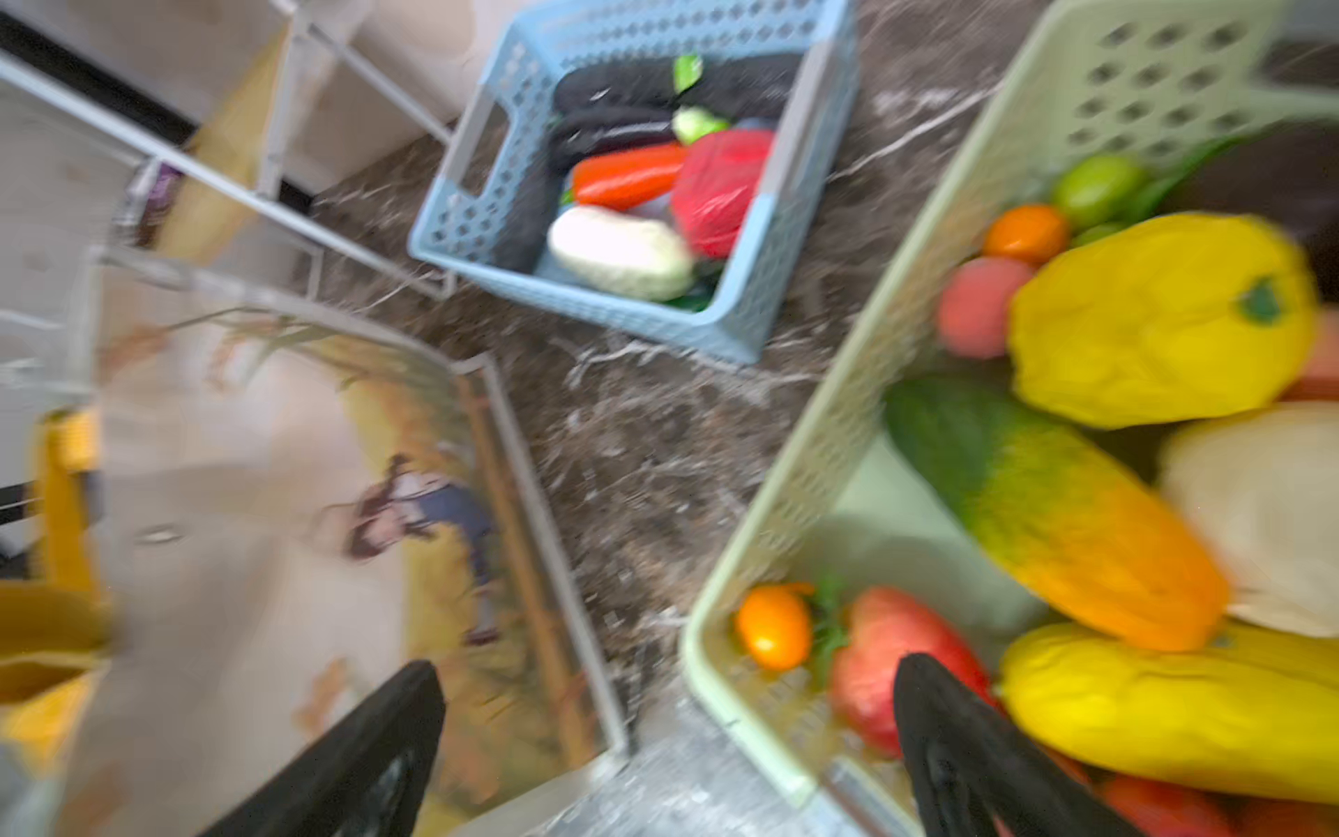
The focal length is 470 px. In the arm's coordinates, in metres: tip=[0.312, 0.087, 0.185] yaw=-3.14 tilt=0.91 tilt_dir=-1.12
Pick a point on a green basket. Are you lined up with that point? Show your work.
Green basket: at (818, 448)
Where the gripper would land if it went straight down: (803, 632)
Error right in the picture ≈ 0.015 m
Error up in the picture ≈ 0.067 m
Picture right, in the arm's axes = (cos(yaw), sin(yaw)) = (cos(-3.14), sin(-3.14)) = (-1.000, -0.002)
Picture up, in the arm's axes = (-sin(yaw), cos(yaw)) = (0.002, -1.000)
Move = error right · picture right + error up · picture up = 0.015 · (-1.000, -0.002) + 0.067 · (0.002, -1.000) = (-0.015, -0.067) m
Goal = tip + move = (0.312, 0.087) + (-0.015, -0.067) = (0.297, 0.020) m
Distance to move = √((-0.015)² + (-0.067)²) = 0.069 m
Lined up (within 0.02 m)? 0.069 ≥ 0.02, so no
